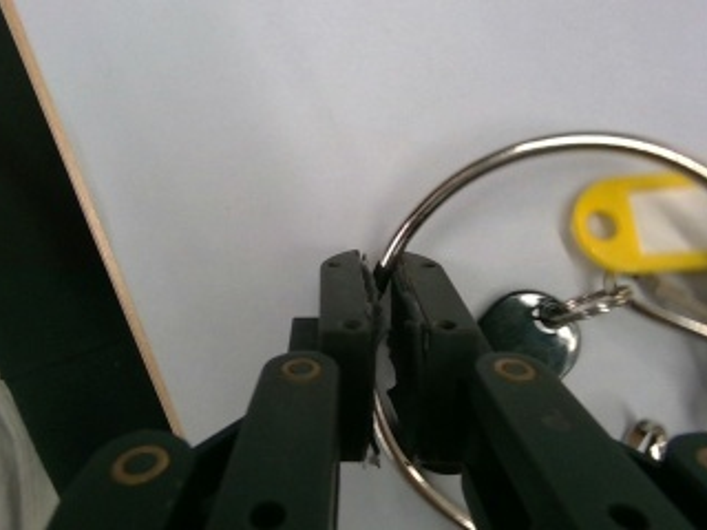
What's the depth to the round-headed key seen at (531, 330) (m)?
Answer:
Approximately 0.108 meters.
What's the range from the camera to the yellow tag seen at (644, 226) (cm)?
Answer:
I'd estimate 10.8 centimeters.
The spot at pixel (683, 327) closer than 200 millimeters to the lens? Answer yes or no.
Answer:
Yes
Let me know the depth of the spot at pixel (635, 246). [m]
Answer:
About 0.108 meters.
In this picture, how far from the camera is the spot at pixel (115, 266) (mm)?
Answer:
The depth is 119 millimeters.
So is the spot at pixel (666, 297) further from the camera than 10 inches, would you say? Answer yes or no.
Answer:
No
